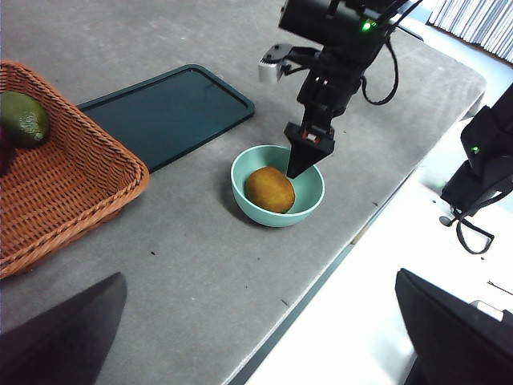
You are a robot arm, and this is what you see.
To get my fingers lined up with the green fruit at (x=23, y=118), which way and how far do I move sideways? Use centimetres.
Left: 28.0 cm

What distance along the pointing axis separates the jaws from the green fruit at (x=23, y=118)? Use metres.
About 0.325 m

